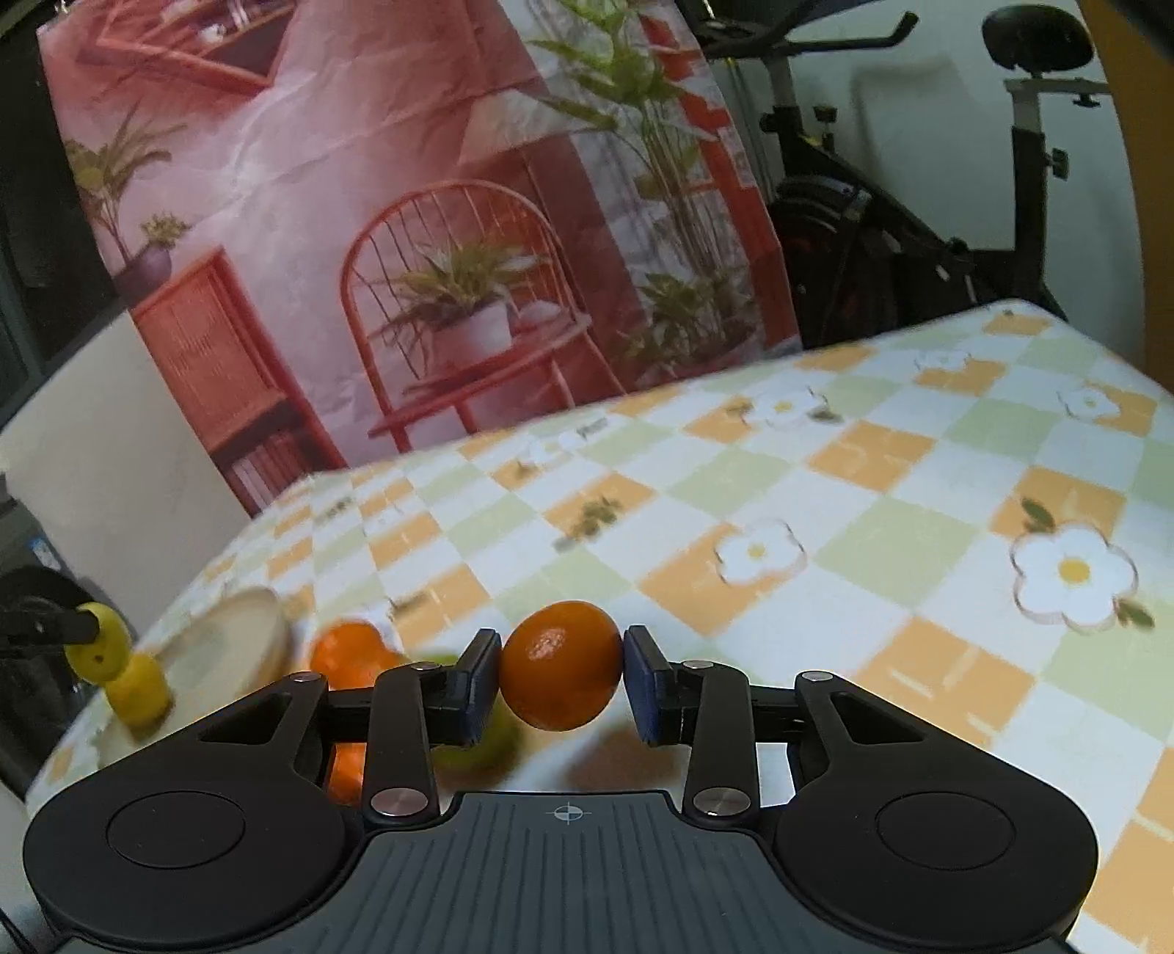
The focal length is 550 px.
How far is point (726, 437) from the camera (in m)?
0.330
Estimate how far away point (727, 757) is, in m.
0.067
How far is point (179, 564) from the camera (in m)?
1.130
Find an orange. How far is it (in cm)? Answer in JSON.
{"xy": [560, 674], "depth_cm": 12.8}
